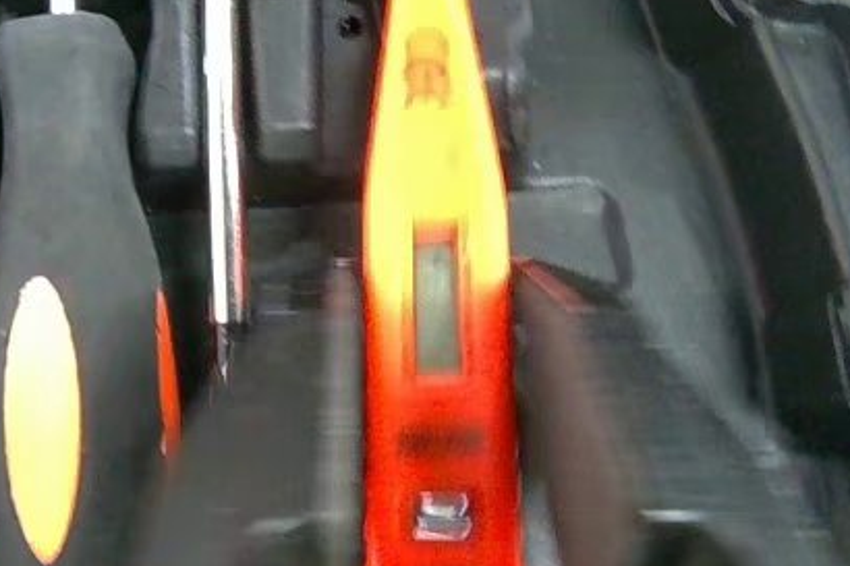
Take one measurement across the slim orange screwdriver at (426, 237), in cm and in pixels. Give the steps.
Actual size ~ 1.6 cm
Endpoints: (363, 237), (506, 237)
Size in the image = 506 - 363 = 143 px
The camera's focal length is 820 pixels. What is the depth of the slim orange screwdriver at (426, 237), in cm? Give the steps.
Distance from the camera = focal length * actual size / size in the image = 820 * 1.6 / 143 = 9.2 cm
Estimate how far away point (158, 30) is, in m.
0.12
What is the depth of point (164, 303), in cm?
10.6
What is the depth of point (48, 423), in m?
0.09
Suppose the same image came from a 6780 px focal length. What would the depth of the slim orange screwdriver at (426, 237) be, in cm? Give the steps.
Distance from the camera = focal length * actual size / size in the image = 6780 * 1.6 / 143 = 75.9 cm
